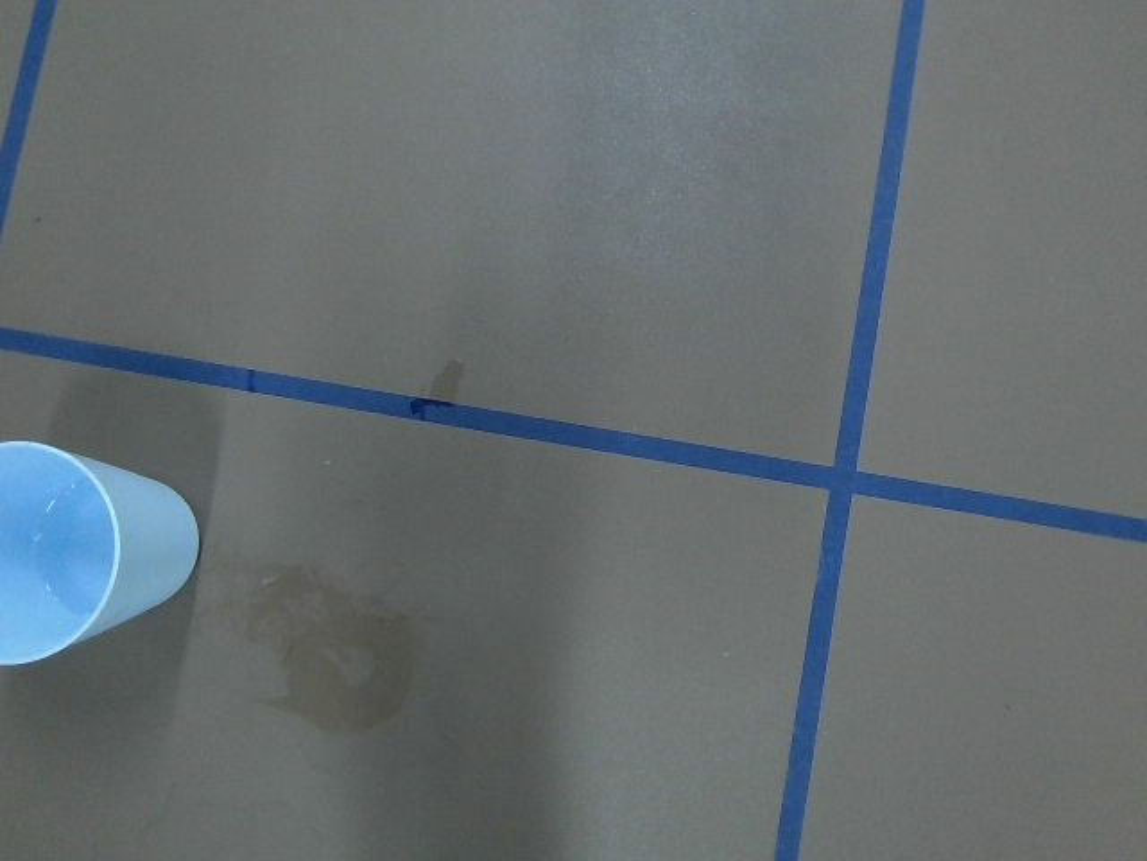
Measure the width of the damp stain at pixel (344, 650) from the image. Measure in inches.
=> Roughly 3.1 inches.
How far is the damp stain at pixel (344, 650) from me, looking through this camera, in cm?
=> Roughly 36.2 centimeters.
